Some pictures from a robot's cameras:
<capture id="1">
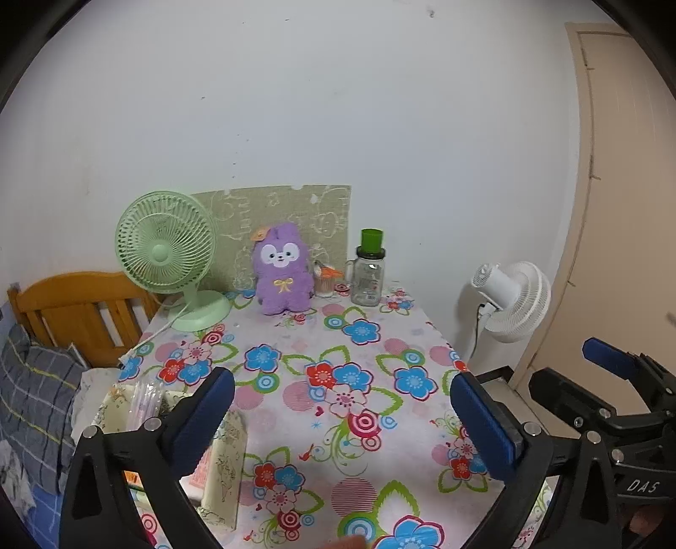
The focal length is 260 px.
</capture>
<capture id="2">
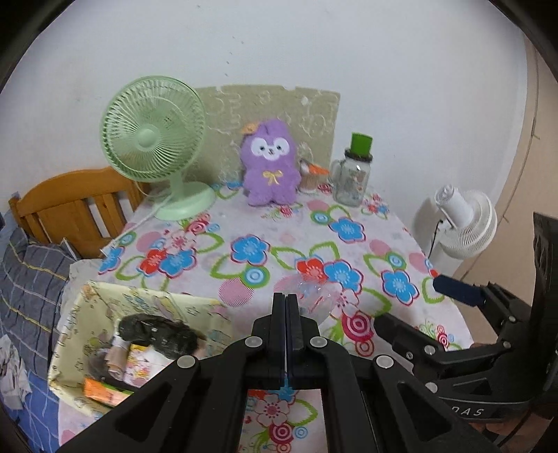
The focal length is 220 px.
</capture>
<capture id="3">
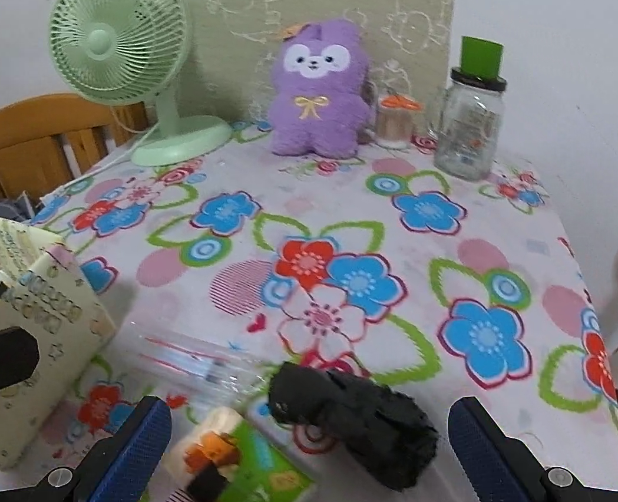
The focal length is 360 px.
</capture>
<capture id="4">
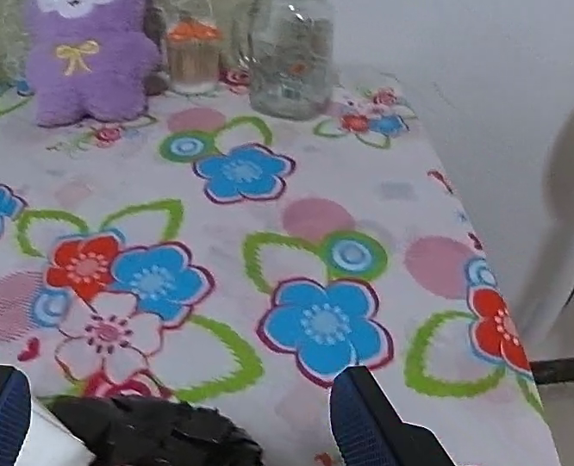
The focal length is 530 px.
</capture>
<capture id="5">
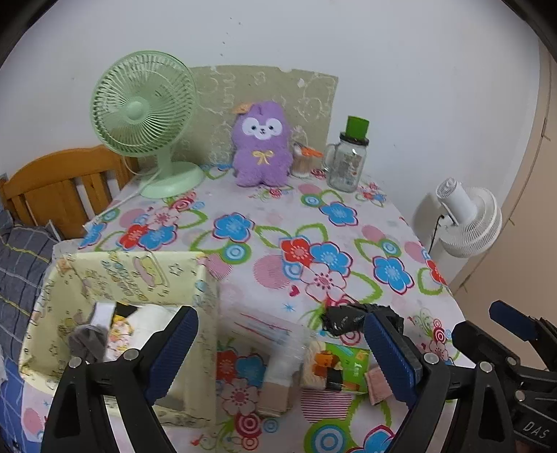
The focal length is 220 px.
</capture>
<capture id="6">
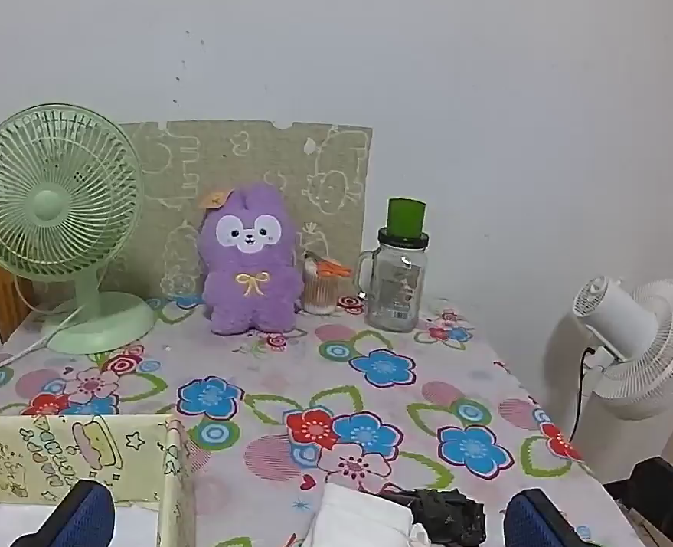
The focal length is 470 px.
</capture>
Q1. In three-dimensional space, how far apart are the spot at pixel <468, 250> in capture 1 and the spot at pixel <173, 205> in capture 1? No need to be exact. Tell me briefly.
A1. Estimated: 0.87 metres.

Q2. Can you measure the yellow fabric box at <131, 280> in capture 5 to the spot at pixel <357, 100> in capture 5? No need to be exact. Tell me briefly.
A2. Roughly 0.65 metres in a straight line.

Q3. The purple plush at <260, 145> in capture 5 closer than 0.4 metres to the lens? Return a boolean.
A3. false

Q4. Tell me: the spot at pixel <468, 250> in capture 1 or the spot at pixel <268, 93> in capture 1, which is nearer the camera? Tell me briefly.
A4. Going with the spot at pixel <268, 93> in capture 1.

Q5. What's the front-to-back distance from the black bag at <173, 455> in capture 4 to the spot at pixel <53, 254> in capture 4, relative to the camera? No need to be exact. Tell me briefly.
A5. 0.14 metres.

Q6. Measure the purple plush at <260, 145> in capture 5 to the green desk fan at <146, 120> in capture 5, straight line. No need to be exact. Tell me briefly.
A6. Just about 0.25 metres.

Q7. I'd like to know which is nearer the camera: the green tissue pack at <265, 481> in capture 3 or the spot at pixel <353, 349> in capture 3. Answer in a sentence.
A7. It looks like the green tissue pack at <265, 481> in capture 3 is nearer.

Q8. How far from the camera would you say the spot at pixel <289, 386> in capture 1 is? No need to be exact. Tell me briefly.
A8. About 0.42 metres from the camera.

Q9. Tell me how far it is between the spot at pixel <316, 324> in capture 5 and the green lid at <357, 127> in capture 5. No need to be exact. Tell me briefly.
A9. Estimated: 0.42 metres.

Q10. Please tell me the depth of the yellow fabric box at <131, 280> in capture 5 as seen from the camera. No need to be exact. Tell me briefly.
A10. I'd say 0.20 metres.

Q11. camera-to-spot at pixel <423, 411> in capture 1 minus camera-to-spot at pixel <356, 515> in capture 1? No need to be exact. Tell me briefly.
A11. It's 0.15 metres farther away.

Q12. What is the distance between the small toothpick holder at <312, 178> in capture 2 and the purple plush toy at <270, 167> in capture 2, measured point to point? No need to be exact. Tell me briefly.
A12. Roughly 0.13 metres in a straight line.

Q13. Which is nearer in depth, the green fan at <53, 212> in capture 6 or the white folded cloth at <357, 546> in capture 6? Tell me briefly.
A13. The white folded cloth, it seems.

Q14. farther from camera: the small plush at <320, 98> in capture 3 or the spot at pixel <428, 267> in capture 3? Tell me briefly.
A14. the small plush at <320, 98> in capture 3

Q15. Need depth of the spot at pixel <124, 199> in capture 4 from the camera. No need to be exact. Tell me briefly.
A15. Looks like 0.41 metres.

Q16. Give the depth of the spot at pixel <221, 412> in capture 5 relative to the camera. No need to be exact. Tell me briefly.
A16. It's 0.16 metres away.

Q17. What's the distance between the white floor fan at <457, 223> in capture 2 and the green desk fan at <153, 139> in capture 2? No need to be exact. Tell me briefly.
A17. Roughly 0.91 metres in a straight line.

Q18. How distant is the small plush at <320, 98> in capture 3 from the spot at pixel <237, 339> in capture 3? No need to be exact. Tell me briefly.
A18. 0.34 metres

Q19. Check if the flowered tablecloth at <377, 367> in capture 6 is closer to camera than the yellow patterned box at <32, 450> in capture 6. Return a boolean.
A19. false

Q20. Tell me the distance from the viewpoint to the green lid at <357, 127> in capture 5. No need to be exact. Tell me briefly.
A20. About 0.45 metres from the camera.

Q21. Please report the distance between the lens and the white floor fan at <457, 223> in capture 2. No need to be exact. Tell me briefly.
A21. Its depth is about 0.58 metres.

